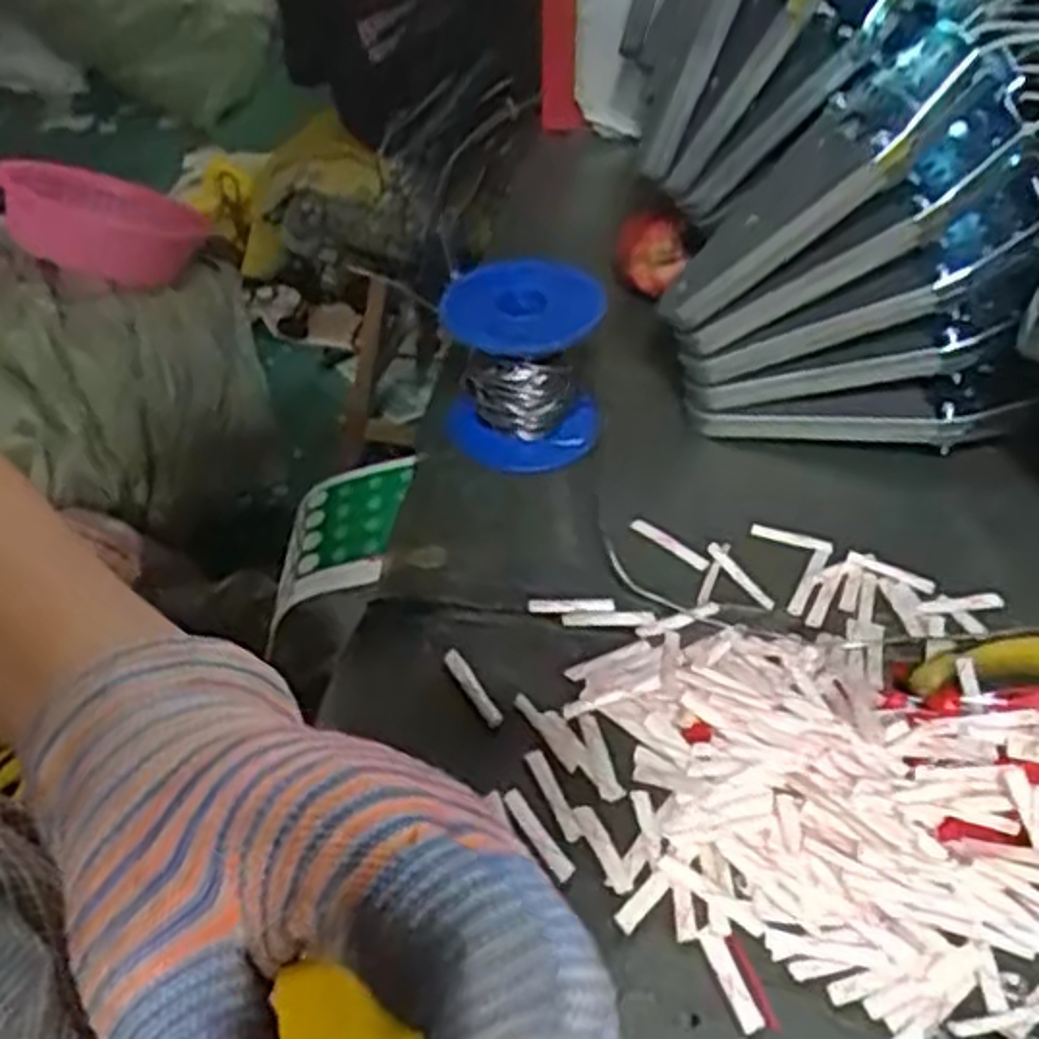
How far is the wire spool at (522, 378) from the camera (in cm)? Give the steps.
Edges: (522, 258), (522, 473)
Actual span: about 8.6 cm
Span in the image = 473 - 258 = 215 px
Focal length: about 1090 px
Depth = focal length * actual span / span in the image = 1090 * 8.6 / 215 = 43.6 cm
